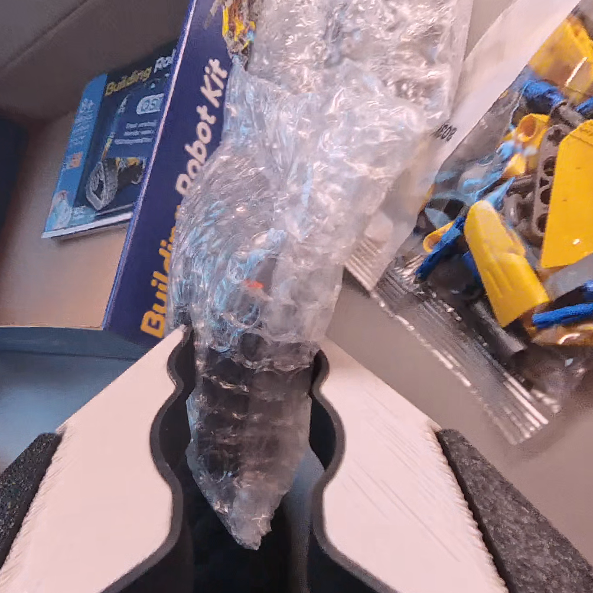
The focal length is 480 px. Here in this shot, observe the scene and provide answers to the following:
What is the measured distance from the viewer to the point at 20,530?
6.4 cm

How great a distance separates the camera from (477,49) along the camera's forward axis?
20.0 cm

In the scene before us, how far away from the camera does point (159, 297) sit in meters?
0.217

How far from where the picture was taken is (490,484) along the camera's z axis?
81mm

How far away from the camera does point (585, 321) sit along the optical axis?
13.9 centimetres

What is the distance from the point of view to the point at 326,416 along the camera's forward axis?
0.328 feet

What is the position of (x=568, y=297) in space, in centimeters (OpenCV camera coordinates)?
(7.6, 0.3, 14.4)

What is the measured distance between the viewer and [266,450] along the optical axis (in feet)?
0.400

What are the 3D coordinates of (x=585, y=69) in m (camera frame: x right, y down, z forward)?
(0.082, -0.062, 0.161)

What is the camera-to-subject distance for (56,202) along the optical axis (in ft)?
1.228

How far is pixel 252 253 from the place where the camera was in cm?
11.1

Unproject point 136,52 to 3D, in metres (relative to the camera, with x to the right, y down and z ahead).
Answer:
(-0.117, -0.165, 0.366)
